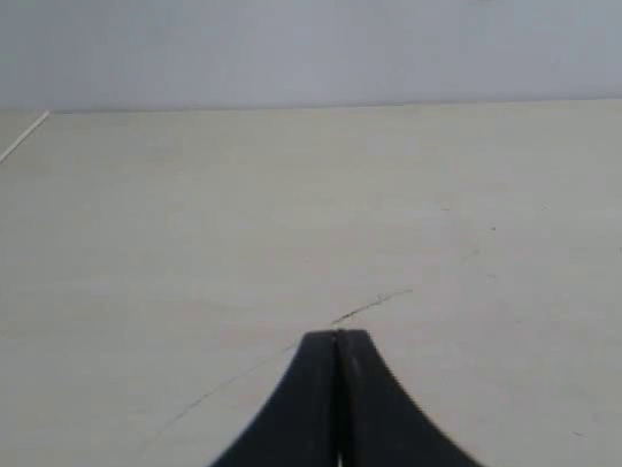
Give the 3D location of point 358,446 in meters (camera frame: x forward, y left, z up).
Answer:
(0.075, -0.006, -0.028)

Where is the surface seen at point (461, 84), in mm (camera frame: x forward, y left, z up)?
(658, -177, 175)

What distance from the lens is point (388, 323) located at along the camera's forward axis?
377mm

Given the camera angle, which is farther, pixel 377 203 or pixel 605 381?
pixel 377 203

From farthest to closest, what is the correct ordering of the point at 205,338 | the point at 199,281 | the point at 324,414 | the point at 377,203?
the point at 377,203, the point at 199,281, the point at 205,338, the point at 324,414

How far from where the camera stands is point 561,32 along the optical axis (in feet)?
2.014

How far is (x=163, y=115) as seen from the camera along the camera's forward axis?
68.8 cm

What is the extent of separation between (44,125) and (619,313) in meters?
0.628

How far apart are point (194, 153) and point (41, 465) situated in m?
0.359

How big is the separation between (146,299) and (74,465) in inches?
5.07

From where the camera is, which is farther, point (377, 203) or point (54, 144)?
point (54, 144)

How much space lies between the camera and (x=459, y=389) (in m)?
0.330

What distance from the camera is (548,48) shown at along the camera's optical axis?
24.64 inches

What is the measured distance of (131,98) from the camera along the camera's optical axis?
2.259 feet

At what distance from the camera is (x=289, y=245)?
45.5 cm

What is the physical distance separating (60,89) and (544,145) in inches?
21.76

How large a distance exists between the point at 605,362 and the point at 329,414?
0.311 metres

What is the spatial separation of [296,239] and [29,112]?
0.442 meters

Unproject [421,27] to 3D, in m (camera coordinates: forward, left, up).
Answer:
(0.617, -0.121, 0.227)

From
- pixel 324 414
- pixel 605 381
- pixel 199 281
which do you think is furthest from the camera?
pixel 199 281

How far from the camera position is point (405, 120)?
2.098 feet

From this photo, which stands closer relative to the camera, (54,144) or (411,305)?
(411,305)

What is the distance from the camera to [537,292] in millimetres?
392
